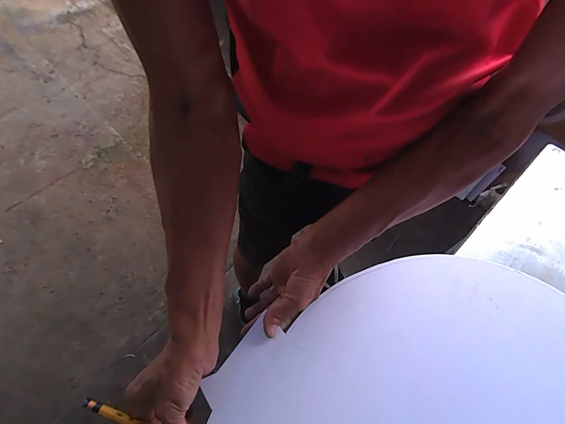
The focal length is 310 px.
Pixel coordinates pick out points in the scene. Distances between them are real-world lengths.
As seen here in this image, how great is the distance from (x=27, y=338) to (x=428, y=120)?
59.09 inches

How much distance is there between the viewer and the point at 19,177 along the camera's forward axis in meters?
1.593

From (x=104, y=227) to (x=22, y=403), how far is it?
65.8 cm

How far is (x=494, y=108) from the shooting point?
260mm

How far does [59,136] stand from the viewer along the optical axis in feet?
5.446

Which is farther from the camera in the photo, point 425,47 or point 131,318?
point 131,318

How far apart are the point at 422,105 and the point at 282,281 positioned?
278mm

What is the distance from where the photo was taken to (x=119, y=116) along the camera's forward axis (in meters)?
1.694

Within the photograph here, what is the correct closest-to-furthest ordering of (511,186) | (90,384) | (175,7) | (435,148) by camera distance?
(175,7) → (435,148) → (511,186) → (90,384)

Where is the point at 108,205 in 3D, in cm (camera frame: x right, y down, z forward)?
(-76.3, -2.5, 142.3)

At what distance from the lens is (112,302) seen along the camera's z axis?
1.215 m

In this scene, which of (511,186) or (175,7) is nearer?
(175,7)

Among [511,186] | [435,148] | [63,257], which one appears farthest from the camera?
[63,257]

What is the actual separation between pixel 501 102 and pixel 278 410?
408 mm

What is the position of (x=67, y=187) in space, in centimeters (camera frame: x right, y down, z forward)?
(-99.3, -11.0, 151.0)

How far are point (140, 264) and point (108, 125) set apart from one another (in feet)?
2.751

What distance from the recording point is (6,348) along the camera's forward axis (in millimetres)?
1173

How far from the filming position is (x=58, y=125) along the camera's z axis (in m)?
1.699

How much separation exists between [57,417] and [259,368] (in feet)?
3.517

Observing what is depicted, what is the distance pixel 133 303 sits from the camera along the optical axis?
120.7 centimetres

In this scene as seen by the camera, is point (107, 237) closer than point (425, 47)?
No

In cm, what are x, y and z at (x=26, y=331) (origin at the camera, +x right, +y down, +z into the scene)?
(-94.2, 44.5, 119.5)

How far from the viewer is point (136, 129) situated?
5.338 feet
